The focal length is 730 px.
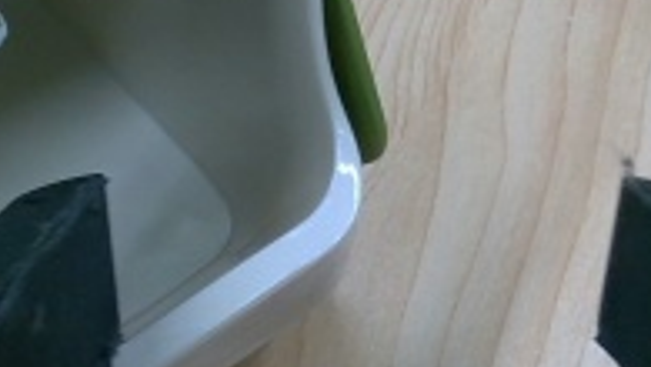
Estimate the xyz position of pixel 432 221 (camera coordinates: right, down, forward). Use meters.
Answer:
(0.027, 0.010, 0.185)

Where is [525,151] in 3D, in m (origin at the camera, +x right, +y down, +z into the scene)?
(0.054, -0.008, 0.198)

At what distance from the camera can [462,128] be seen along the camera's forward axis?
0.202 m

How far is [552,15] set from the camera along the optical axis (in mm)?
228

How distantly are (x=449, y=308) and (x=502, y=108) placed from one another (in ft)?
0.212

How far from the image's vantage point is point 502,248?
7.13 inches

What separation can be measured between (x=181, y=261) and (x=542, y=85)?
0.113m

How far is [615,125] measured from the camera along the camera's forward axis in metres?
0.203

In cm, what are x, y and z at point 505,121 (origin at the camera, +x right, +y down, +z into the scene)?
(5.0, -1.7, 20.4)

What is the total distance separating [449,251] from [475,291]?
12 millimetres

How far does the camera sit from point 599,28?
0.225 m

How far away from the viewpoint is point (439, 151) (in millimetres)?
198

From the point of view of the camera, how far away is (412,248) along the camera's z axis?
0.181 meters

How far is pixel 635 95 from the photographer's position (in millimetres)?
210

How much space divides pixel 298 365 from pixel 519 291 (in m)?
0.056

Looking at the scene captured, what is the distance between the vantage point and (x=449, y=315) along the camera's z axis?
17.1 cm
